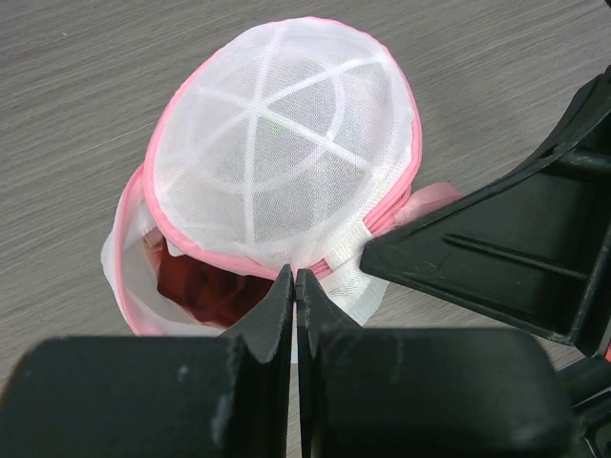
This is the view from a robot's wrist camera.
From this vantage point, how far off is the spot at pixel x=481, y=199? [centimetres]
14.0 cm
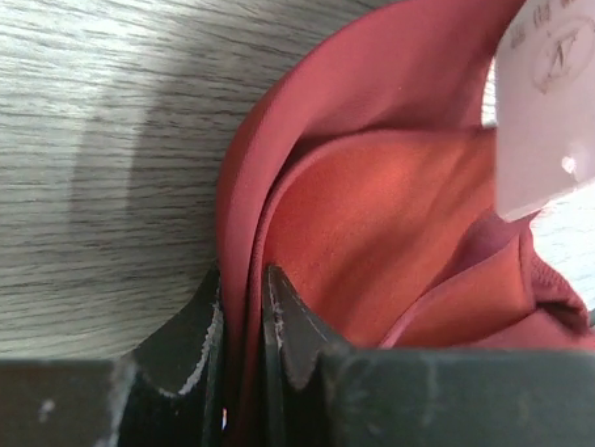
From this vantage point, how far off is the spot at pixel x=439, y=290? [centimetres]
20.8 cm
